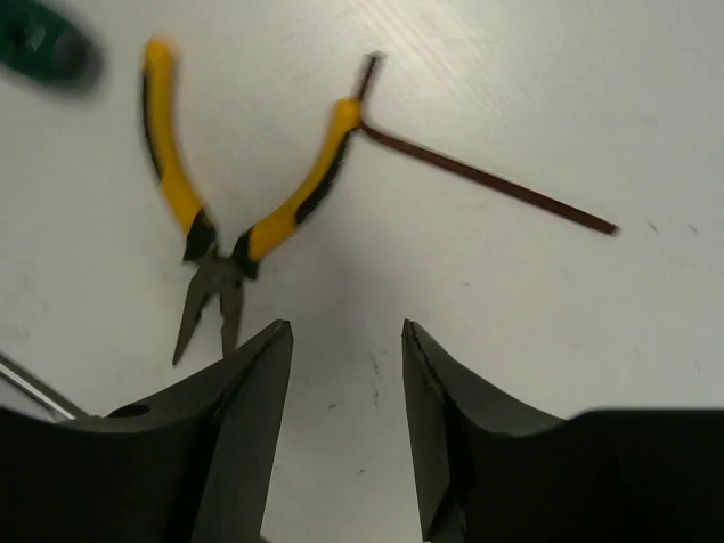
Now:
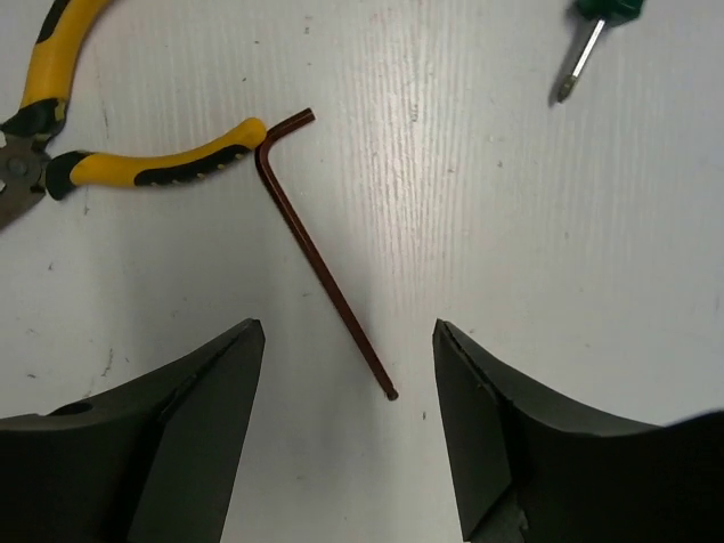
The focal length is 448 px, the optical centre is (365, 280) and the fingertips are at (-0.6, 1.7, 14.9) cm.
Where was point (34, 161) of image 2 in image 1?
[223, 265]
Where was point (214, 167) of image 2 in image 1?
[337, 165]
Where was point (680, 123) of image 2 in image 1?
out of view
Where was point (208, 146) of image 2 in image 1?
[325, 152]
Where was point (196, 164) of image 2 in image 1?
[329, 173]
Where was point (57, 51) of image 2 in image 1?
[175, 179]
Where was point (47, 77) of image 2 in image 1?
[183, 202]
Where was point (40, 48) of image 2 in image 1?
[166, 186]
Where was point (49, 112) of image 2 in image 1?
[201, 226]
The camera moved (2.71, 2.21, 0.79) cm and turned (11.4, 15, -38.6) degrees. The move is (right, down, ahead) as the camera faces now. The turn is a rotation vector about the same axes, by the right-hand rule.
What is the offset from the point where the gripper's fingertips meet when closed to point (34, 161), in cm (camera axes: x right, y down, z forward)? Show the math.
Match in image 1: (223, 265)
Lens distortion: small
Without the rotation = (223, 265) rotated by (-11.4, -15, 38.6) degrees = (107, 215)
Shift in x = 107 − 34 = 73 px
Pixels from centre = 107 − 365 = -258 px
Depth = (focal length × move right − pixels from centre × move ahead) ÷ shift = (448 × 2.71 − (-258) × 0.79) ÷ 73 = (1214.08 − (-203.82)) ÷ 73 = 1417.9 ÷ 73 = 19.4 cm
Right of the camera ≈ -14.6 cm
Down from the camera ≈ -5.2 cm
Offset = (right, down, depth) − fingertips = (-14.6, -5.2, 19.4) − (-0.6, 1.7, 14.9) = (-14.0, -6.9, 4.5) cm
Between the fingers? no
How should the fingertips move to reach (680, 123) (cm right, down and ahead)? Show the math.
Match in image 1: out of view, so can't triangulate
Depth ≈ 22.1 cm
Right of the camera ≈ 15.8 cm
Down from the camera ≈ -7.9 cm
Offset = (right, down, depth) − fingertips = (15.8, -7.9, 22.1) − (-0.6, 1.7, 14.9) = (16.4, -9.6, 7.2) cm
Between the fingers? no
